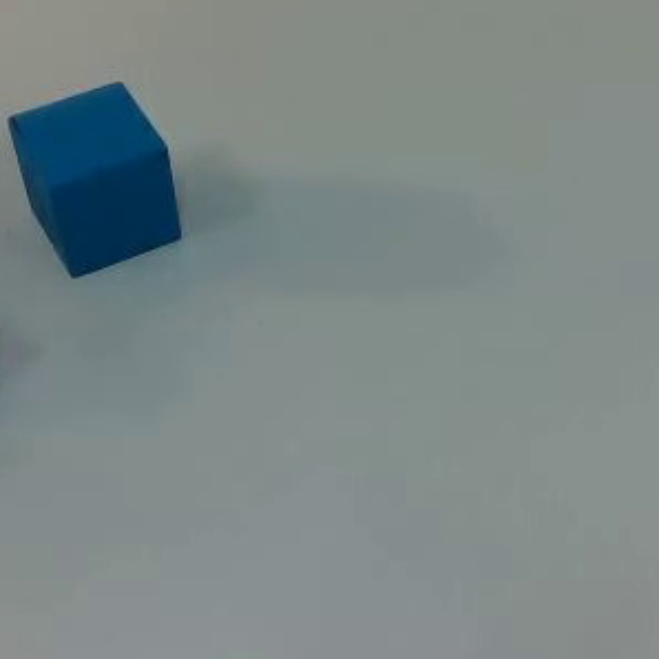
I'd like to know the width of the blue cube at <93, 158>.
0.06 m.
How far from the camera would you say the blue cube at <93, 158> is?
0.52 m.
